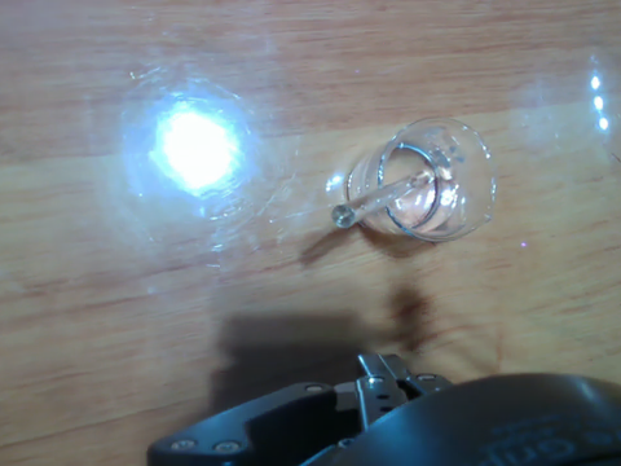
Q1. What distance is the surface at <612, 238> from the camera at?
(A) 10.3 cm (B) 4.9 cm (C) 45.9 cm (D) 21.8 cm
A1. (C) 45.9 cm

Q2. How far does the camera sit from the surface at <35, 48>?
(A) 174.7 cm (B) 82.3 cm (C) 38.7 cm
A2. (C) 38.7 cm

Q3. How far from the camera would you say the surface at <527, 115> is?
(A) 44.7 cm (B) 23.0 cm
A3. (A) 44.7 cm

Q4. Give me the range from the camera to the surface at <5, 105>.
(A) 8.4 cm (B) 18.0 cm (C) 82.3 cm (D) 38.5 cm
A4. (D) 38.5 cm

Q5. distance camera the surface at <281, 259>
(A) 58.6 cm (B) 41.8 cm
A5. (B) 41.8 cm

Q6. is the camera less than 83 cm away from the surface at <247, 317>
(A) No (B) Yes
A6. (B) Yes

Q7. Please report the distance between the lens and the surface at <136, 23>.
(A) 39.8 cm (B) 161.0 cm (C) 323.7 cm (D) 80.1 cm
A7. (A) 39.8 cm

